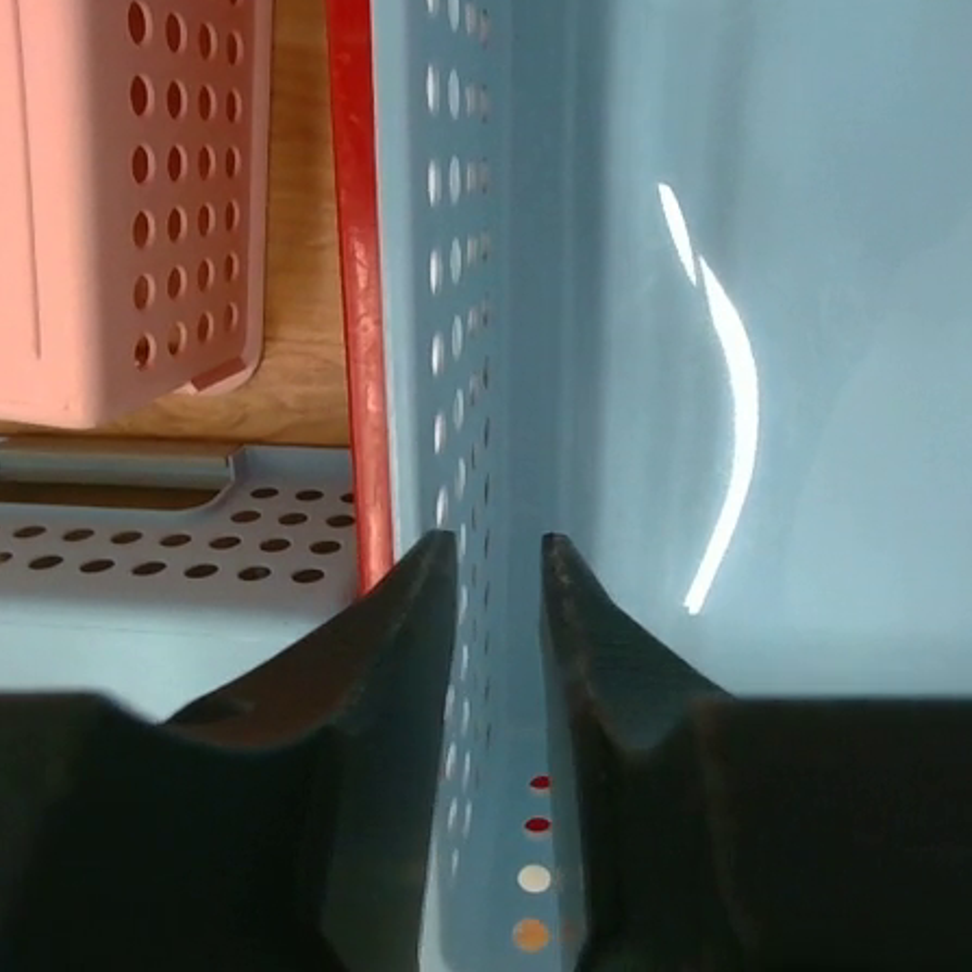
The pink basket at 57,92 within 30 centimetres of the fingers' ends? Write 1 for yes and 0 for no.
1
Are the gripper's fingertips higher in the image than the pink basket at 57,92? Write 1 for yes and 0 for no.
0
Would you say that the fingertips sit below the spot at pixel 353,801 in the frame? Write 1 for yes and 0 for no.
0
